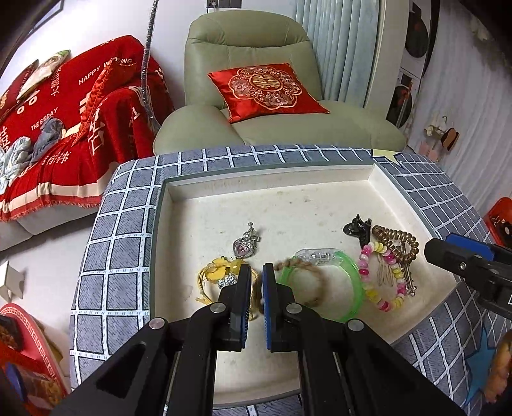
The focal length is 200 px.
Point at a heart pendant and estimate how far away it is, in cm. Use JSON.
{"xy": [244, 246], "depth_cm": 17.6}
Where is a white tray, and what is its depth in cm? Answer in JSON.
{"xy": [272, 182], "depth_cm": 23.6}
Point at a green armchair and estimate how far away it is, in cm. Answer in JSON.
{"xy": [256, 64], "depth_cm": 79.1}
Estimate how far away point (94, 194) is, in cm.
57.8
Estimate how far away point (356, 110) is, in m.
0.756
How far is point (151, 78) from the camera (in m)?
0.796
